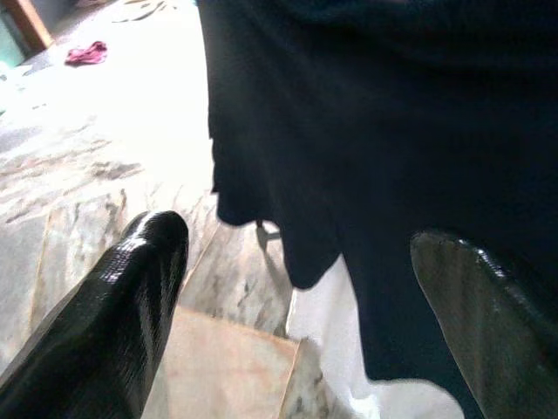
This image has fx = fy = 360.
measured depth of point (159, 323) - 78 millimetres
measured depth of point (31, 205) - 1045 millimetres
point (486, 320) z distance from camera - 71 millimetres
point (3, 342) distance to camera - 780 millimetres
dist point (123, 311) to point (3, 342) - 970 millimetres
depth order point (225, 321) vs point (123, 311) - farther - point (225, 321)
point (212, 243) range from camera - 898 millimetres
